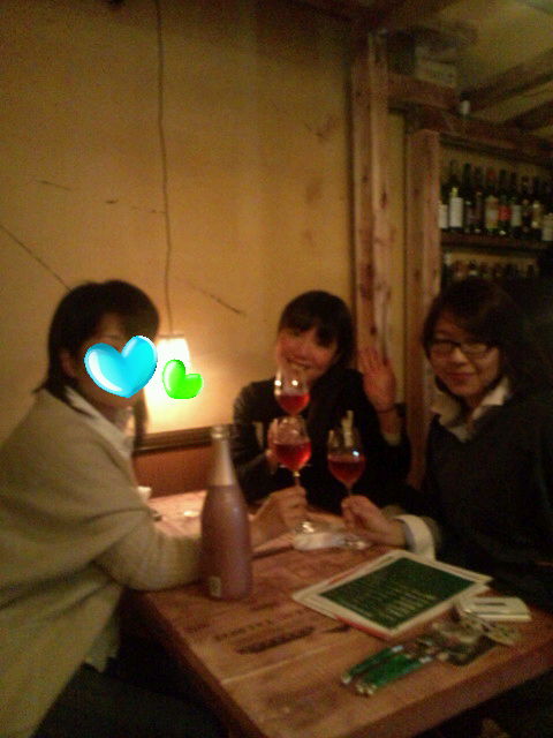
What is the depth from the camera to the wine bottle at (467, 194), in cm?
261.4
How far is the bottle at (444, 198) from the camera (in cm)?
251.4
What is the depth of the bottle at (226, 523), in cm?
107.5
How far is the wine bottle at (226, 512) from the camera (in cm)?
107.5
